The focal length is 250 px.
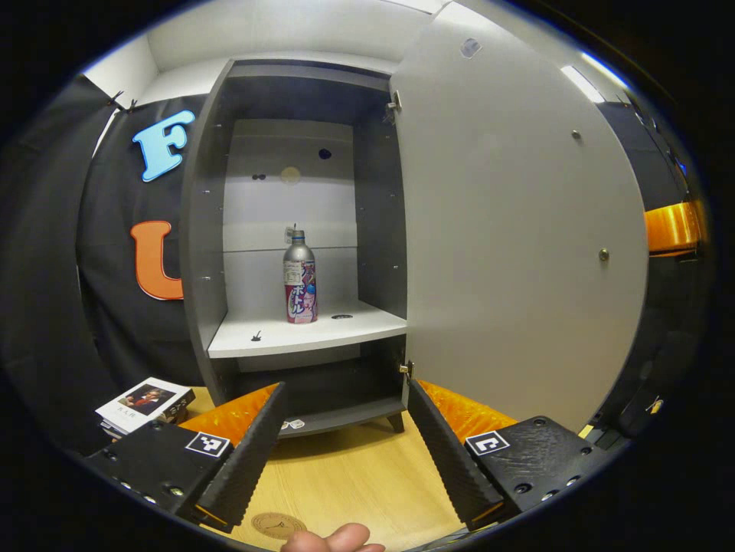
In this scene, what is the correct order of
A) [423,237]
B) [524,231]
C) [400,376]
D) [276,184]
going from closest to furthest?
[524,231], [423,237], [400,376], [276,184]

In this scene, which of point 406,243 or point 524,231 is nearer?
point 524,231

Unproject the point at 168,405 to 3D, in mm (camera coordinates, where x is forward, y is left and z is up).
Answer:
(337, 443, -332)

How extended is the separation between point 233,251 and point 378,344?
41.9cm

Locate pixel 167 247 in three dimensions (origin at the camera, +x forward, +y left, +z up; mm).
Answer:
(569, 616, 105)

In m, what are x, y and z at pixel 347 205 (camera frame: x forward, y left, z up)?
(0.624, 0.052, 0.214)

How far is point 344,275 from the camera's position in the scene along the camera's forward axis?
0.631 meters

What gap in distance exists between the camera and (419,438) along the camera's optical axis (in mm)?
456

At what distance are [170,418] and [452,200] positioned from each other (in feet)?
2.353

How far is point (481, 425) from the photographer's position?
0.083m

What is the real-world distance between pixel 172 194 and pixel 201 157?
1.697 feet

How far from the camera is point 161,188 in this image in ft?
1.793

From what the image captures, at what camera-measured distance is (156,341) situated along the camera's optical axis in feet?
1.761

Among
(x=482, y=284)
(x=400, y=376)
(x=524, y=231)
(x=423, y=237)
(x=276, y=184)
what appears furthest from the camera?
(x=276, y=184)

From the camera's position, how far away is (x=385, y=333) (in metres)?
0.396

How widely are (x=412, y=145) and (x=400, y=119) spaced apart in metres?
0.084

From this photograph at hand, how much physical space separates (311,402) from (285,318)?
21.6 centimetres

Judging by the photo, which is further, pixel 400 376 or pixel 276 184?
pixel 276 184

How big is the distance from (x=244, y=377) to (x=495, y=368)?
1.872 ft

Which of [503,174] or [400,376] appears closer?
[503,174]

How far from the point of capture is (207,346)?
289 millimetres

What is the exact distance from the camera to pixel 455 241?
305 mm

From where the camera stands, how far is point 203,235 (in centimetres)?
31.8
